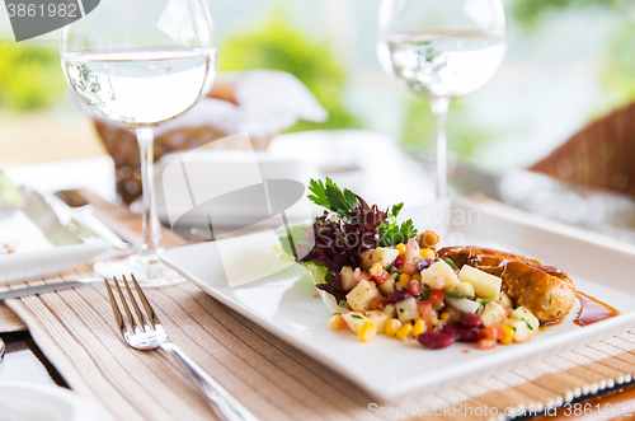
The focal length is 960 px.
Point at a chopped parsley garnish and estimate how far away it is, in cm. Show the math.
Pixel: (332, 196)
Edge pixels: (309, 186), (354, 206)
Size in pixels = √((354 − 309)² + (206 − 186)²) = 49 px
True size ≈ 3.5 cm
Distance = focal length × true size / size in pixels = 960 × 3.5 / 49 = 68.6 cm
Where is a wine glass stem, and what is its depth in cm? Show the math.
Pixel: (149, 192)
Edge pixels: (145, 127), (151, 253)
Size in pixels = √((151 − 145)² + (253 − 127)²) = 126 px
True size ≈ 9.7 cm
Distance = focal length × true size / size in pixels = 960 × 9.7 / 126 = 73.9 cm
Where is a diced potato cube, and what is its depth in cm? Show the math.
Pixel: (481, 282)
Edge pixels: (461, 269), (499, 294)
Size in pixels = √((499 − 461)² + (294 − 269)²) = 45 px
True size ≈ 2.8 cm
Distance = focal length × true size / size in pixels = 960 × 2.8 / 45 = 59.7 cm
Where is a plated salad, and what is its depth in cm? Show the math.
Pixel: (419, 277)
Edge pixels: (280, 237), (561, 318)
Size in pixels = √((561 − 280)² + (318 − 237)²) = 292 px
True size ≈ 18.2 cm
Distance = focal length × true size / size in pixels = 960 × 18.2 / 292 = 59.8 cm
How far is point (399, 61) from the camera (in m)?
0.843
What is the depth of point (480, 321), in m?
0.555
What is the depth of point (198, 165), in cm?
83.3
